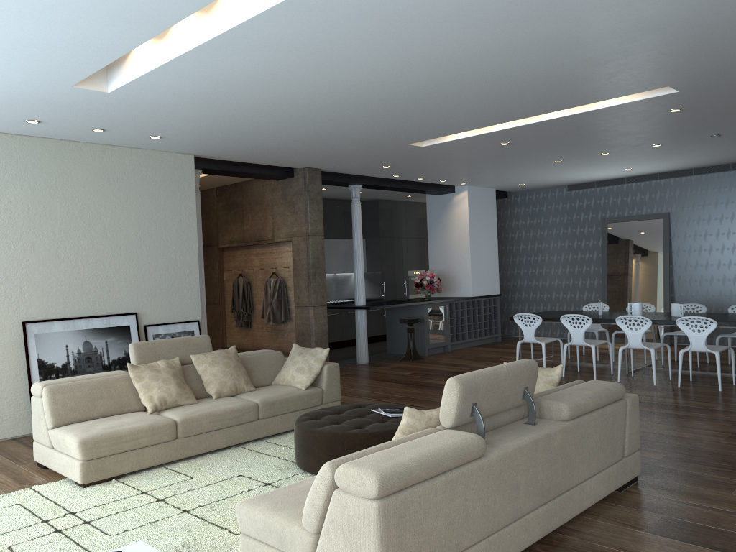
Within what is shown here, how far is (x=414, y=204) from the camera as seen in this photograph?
14.2m

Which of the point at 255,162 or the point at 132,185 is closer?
the point at 132,185

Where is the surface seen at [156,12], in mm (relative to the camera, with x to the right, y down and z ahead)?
(-1192, -1483, 3589)

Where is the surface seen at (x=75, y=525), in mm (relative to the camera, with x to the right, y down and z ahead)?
(-1776, 1514, 3874)

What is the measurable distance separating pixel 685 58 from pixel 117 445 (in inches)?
203

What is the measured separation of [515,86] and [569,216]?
745cm

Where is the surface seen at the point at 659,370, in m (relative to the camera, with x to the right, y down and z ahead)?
(3.90, 1.26, 8.53)

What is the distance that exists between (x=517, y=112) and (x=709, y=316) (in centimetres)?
401

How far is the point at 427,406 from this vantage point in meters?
6.91

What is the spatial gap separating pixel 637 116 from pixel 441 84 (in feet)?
8.69

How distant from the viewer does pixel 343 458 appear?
2.75m

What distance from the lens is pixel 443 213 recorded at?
480 inches

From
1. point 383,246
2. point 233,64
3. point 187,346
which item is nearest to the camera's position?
point 233,64

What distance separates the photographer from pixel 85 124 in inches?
239

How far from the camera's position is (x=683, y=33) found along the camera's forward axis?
14.0 feet

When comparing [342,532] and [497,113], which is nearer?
[342,532]

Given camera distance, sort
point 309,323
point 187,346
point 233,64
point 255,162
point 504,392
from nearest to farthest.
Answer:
1. point 504,392
2. point 233,64
3. point 187,346
4. point 255,162
5. point 309,323

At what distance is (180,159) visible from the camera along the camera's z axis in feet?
24.9

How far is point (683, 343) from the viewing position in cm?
1097

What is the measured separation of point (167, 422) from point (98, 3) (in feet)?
10.1

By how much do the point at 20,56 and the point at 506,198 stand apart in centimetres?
1048

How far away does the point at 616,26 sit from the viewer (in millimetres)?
4096

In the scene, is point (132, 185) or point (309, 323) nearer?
point (132, 185)
